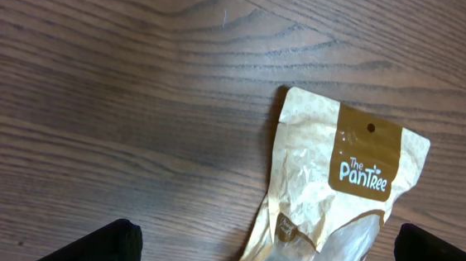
Operator: Would you say the crinkled tan pouch at (348, 157) is less than 20 cm from the gripper's fingertips? (Y/N)
Robot: Y
